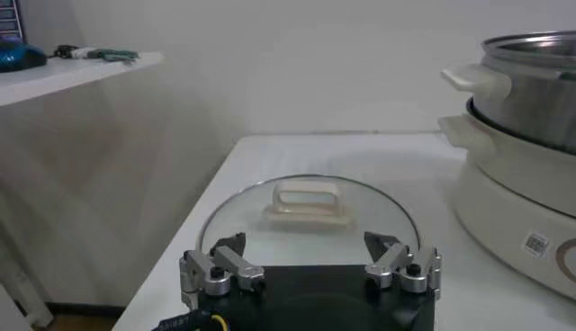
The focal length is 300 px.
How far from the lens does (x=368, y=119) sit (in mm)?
681

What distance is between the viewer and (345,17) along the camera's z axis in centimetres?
59.7

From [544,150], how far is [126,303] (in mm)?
1251

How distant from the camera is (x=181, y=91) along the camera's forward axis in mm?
700

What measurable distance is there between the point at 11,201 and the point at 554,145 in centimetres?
127.6

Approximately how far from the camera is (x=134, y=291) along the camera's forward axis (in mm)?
1026

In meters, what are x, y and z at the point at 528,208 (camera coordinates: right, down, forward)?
(0.229, 0.038, 0.281)

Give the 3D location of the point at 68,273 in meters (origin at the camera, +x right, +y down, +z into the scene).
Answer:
(-0.775, 0.368, 1.021)

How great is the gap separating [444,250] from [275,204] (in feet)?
0.689

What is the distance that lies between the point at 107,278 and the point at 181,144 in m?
0.618

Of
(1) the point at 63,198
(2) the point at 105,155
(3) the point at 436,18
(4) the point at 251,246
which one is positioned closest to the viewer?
(4) the point at 251,246

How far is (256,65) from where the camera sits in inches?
25.88

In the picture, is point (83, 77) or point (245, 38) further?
point (245, 38)

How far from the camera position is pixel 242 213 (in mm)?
433

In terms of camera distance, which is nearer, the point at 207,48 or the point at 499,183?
the point at 499,183

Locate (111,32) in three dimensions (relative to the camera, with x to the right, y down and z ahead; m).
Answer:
(-0.407, -0.306, 0.662)

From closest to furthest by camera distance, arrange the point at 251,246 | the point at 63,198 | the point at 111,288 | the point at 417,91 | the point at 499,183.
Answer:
the point at 499,183
the point at 251,246
the point at 417,91
the point at 63,198
the point at 111,288

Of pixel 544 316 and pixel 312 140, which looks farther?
pixel 312 140

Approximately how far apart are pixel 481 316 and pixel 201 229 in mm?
336

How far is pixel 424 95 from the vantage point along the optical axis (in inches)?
25.43

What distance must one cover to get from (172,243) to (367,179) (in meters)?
0.321

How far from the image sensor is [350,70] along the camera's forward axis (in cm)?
64.0

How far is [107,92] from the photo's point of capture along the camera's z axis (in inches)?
28.26
